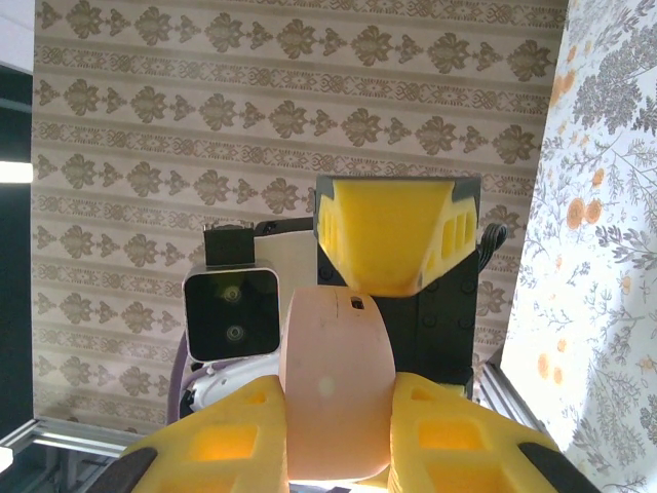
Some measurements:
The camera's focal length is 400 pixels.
Please report the distance between the lens and the spot at pixel (18,312). Report lengths in cm. -> 229.5
Report the depth value at the spot at pixel (529,332). Report lengths in cm. -> 58.3
So how far away from us is the spot at pixel (203,278) in this picture? Report lengths in cm. -> 17.3
Depth reading at the spot at pixel (473,131)? Report lengths in cm. -> 71.2
depth from camera for the spot at pixel (453,53)
Report lengths in cm. -> 69.8
From this vantage point, how far off is the spot at pixel (407,448)? Report lengths in cm. -> 6.8
Can you tell how far the spot at pixel (316,60) is from the camera? Report lengths in cm. -> 72.4
Not the pixel distance, the real one: how far is the spot at pixel (529,332) from the spot at pixel (18,312)? Report lengths in cm. -> 272.2
